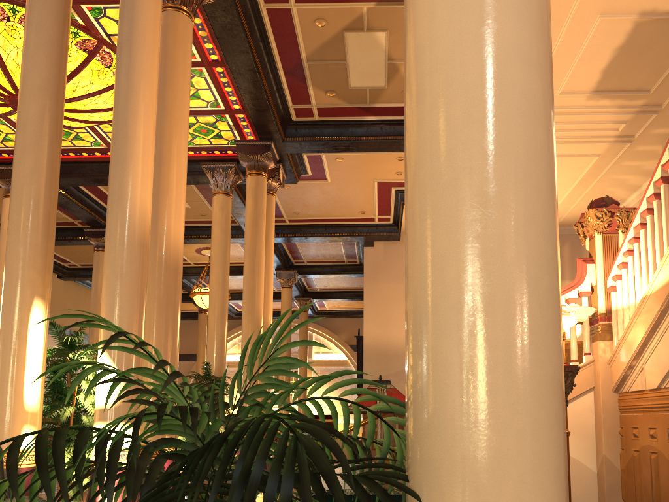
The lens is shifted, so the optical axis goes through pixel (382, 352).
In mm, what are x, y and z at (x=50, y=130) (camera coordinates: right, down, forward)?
(-2862, -1913, 4900)

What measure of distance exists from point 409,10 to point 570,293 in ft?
15.2

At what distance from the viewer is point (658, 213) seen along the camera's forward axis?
452 cm

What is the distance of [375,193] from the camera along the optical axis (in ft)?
41.7

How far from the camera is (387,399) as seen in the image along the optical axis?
135 centimetres

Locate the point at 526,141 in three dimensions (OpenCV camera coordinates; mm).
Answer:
(305, -443, 1196)

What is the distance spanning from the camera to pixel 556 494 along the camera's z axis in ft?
3.74

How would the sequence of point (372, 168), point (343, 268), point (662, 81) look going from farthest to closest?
1. point (343, 268)
2. point (372, 168)
3. point (662, 81)

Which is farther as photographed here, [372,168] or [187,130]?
[372,168]

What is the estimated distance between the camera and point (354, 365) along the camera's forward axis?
26.4 meters

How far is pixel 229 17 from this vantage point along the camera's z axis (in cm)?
676

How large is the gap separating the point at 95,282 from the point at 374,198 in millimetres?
7120

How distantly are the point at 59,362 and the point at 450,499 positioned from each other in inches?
203

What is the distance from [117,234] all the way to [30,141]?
3.75 ft

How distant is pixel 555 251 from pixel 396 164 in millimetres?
10752

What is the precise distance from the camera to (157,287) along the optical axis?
5.49 meters

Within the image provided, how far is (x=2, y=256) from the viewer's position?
1046 centimetres

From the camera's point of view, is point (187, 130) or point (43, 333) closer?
point (43, 333)

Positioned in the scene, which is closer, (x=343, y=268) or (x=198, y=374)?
(x=198, y=374)

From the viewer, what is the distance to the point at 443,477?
113cm

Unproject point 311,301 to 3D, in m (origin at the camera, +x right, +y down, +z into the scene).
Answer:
(-2.68, -2.02, 22.36)

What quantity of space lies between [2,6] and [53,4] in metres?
2.61

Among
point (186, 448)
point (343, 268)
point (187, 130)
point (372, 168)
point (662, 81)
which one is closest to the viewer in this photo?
point (186, 448)
